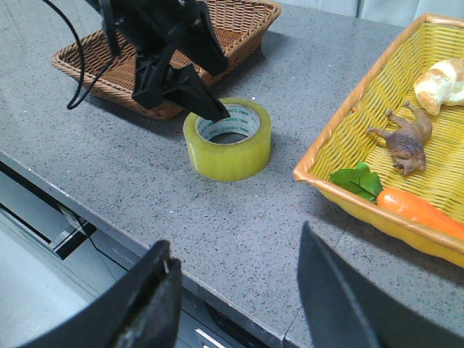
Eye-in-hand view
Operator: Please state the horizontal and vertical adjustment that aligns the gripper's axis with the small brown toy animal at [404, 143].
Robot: 7.7 in right; 1.9 in down
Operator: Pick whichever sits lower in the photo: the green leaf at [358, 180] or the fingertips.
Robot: the fingertips
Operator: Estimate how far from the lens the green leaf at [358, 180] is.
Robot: approximately 14.1 in
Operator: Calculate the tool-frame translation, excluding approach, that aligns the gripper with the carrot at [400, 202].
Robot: 6.3 in right; 3.3 in down
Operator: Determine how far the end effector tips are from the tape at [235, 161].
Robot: approximately 12.2 in
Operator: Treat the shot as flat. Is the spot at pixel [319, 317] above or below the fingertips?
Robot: below
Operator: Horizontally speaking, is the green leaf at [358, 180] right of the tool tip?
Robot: yes
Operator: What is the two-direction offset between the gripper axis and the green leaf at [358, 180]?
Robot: 4.9 in right; 2.7 in down
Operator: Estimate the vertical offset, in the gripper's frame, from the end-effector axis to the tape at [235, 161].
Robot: 2.9 in down
